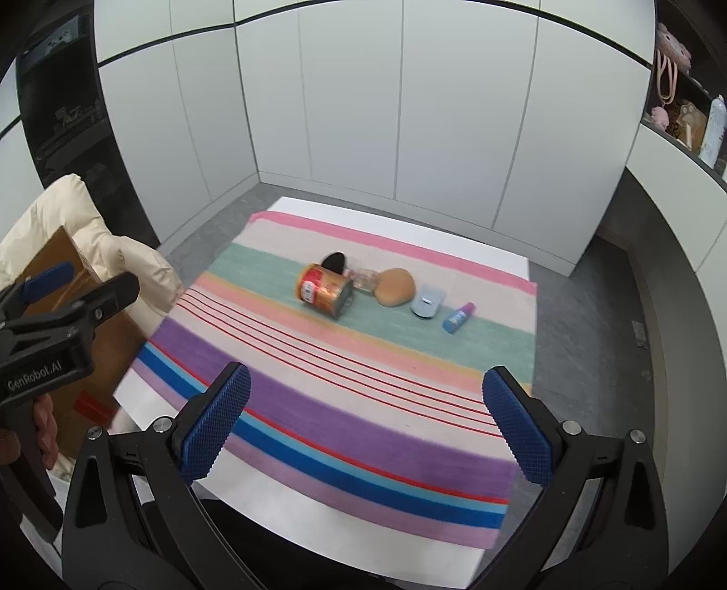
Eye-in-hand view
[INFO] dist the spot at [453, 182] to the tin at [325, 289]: 92.6 cm
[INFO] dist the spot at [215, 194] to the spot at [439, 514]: 160.5 cm
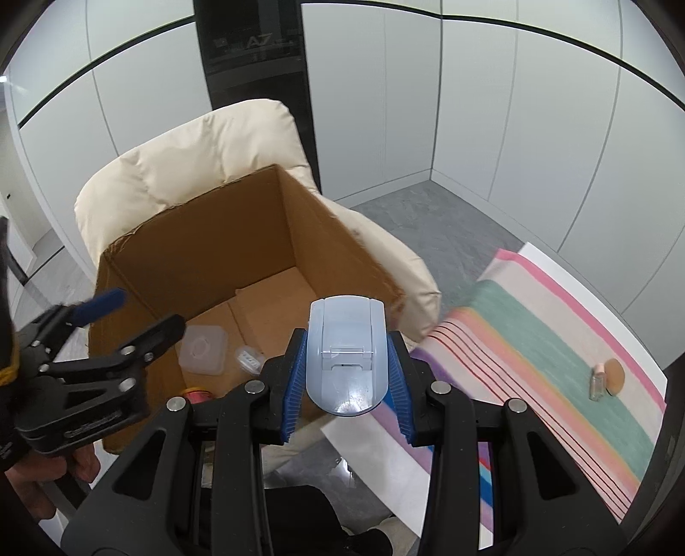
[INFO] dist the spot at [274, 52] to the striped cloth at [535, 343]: 108.6 cm
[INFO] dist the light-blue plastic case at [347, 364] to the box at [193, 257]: 34.6 cm
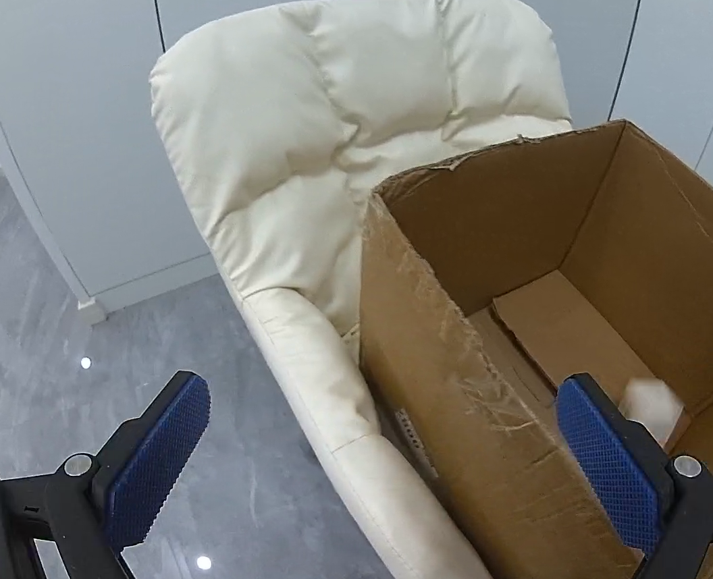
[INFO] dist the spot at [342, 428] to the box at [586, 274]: 35.5 cm
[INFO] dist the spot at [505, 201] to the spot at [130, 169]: 76.9 cm
